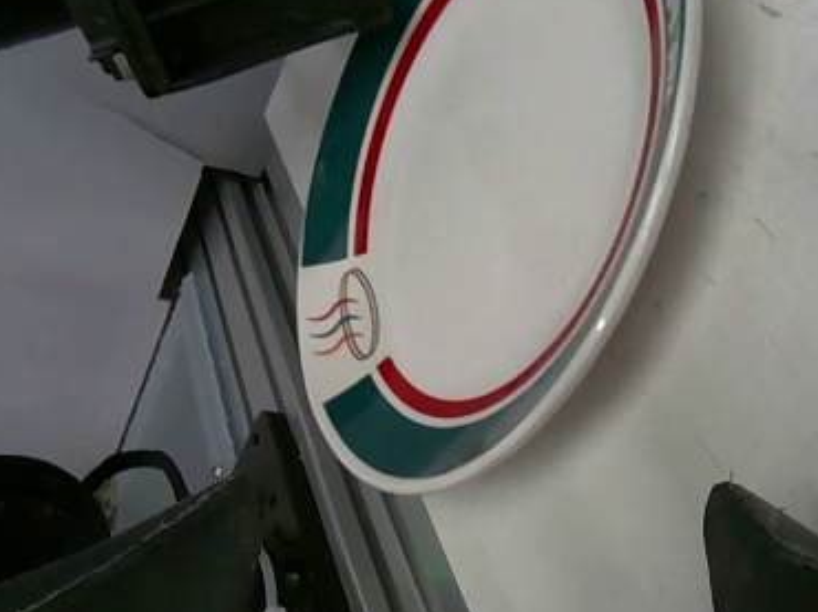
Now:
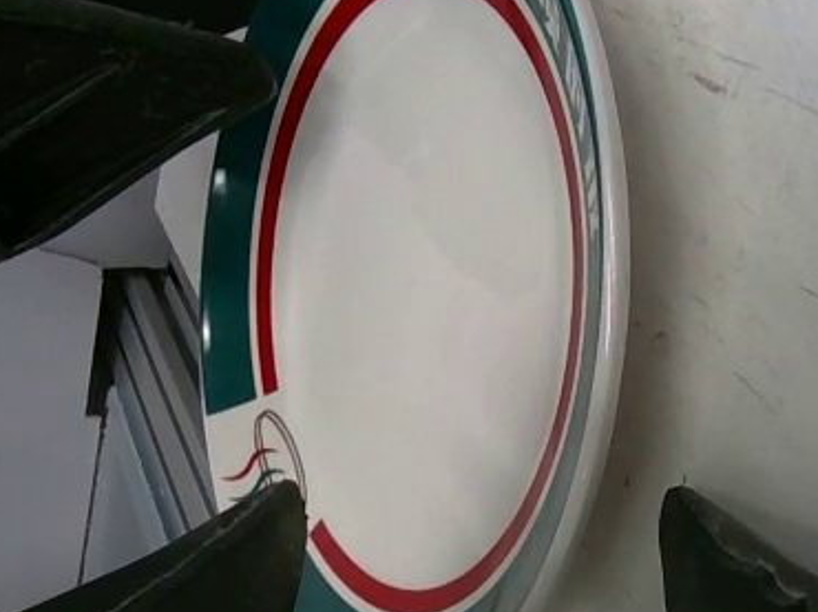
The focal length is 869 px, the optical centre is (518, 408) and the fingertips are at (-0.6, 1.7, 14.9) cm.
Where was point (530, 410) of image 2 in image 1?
[586, 258]
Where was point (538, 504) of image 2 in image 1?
[583, 315]
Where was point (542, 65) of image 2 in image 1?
out of view
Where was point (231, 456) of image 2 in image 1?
[317, 300]
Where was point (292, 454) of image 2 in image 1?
[371, 304]
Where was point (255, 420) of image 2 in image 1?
[342, 275]
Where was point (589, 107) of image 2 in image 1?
[682, 3]
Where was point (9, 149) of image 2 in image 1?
[195, 9]
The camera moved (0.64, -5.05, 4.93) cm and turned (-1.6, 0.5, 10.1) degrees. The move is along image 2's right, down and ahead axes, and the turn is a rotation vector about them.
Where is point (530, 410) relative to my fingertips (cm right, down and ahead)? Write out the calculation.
In image 1: (586, 258)
Lens distortion: small
Corrected for the turn = (586, 258) rotated by (1.6, -0.5, -10.1) degrees = (549, 224)
Parallax in y = 224 - 410 = -186 px
Pixels from centre = 224 - 408 = -184 px
Depth = (focal length * move down - pixels from centre * move ahead) / parallax = (869 * (-5.05) - (-184) * 4.93) / (-186) = (-4388.45 - (-907.12)) / (-186) = -3481.33 / (-186) = 18.7 cm
Right of the camera = (x - centre x) * depth / focal length = (530 - 518) * 18.7 / 869 = 0.3 cm
Down from the camera = (y - centre y) * depth / focal length = (410 - 408) * 18.7 / 869 = 0.0 cm
Offset = (right, down, depth) - fingertips = (0.3, 0.0, 18.7) - (-0.6, 1.7, 14.9) = (0.9, -1.7, 3.8) cm
Between the fingers? no
